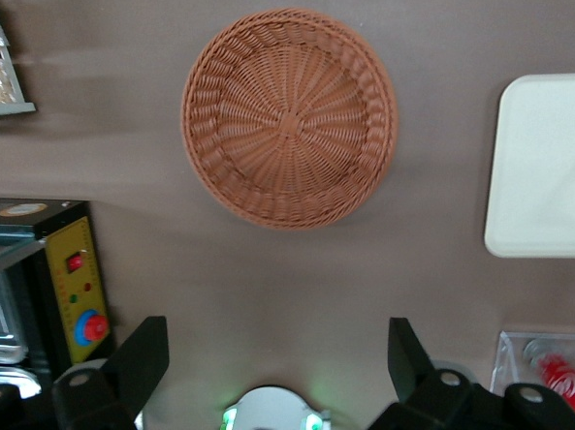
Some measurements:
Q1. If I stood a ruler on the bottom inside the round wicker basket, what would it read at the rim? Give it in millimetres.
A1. 50 millimeters

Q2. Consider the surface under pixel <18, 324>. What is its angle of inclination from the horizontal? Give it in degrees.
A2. 20°

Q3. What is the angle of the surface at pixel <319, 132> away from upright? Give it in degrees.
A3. 87°

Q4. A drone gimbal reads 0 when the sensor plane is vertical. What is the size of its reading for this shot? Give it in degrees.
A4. 68°

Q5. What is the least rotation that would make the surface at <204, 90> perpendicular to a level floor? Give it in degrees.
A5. 32°

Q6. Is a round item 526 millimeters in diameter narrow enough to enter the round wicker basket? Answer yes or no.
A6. no

